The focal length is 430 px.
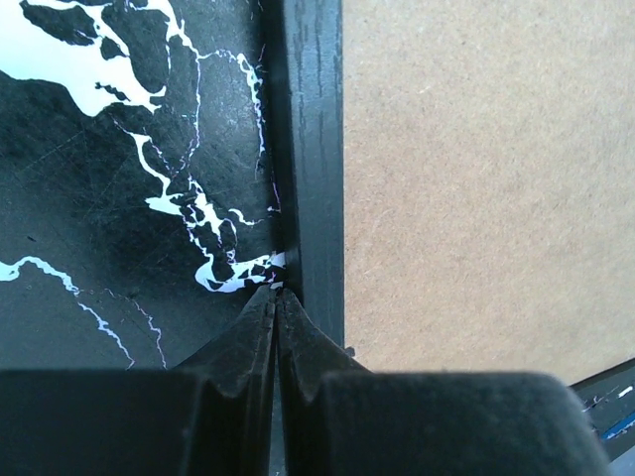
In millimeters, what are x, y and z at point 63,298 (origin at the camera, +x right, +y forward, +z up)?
(-73, 118, -18)

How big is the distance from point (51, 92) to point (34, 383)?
0.087 m

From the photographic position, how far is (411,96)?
13.2 centimetres

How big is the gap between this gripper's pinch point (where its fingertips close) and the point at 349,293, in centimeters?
2.9

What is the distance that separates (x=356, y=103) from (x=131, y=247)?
0.253 feet

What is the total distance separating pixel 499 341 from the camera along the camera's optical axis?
0.218 metres

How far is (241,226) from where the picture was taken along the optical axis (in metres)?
0.131

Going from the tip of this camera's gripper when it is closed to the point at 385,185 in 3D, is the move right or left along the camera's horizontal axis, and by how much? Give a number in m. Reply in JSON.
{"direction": "right", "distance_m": 0.037}

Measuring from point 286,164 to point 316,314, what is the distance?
56 millimetres

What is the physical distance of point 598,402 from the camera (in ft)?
1.050

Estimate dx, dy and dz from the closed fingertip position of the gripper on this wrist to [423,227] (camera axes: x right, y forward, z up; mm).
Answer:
(53, 11, 23)

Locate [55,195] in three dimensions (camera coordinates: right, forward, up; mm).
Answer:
(-67, 104, 11)

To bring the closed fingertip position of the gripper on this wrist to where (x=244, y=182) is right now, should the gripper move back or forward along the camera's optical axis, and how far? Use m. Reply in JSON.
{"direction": "back", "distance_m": 0.024}

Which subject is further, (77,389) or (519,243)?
(519,243)

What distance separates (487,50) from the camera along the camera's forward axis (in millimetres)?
135

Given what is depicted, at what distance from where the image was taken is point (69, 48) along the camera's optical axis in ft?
0.300

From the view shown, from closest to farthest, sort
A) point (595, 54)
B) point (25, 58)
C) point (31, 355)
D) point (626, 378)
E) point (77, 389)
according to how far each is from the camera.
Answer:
point (77, 389)
point (25, 58)
point (31, 355)
point (595, 54)
point (626, 378)

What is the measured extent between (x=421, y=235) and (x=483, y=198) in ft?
0.091

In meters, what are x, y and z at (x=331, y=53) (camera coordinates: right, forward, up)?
(0.004, 0.113, 0.048)

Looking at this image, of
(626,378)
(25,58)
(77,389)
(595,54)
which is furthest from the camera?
(626,378)

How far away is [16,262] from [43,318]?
2.0 centimetres

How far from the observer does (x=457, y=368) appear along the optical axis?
21.4 cm

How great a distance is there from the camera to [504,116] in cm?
15.0

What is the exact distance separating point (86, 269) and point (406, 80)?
0.108m

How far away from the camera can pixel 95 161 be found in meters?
0.105

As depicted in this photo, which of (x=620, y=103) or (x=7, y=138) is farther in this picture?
(x=620, y=103)

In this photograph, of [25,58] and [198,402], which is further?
[25,58]
